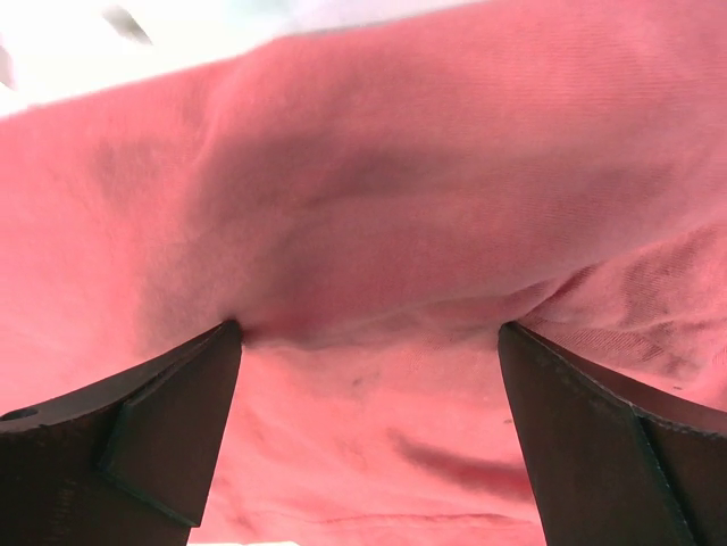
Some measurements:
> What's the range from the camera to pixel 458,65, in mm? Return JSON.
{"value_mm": 98}
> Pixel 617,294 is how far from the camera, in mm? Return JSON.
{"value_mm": 125}
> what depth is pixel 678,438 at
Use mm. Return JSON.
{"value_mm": 62}
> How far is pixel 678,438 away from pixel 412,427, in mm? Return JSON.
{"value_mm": 116}
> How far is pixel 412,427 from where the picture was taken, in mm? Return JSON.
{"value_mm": 170}
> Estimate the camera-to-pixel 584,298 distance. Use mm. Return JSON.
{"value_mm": 128}
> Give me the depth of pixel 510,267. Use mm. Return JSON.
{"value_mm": 121}
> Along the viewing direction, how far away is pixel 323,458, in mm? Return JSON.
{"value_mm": 184}
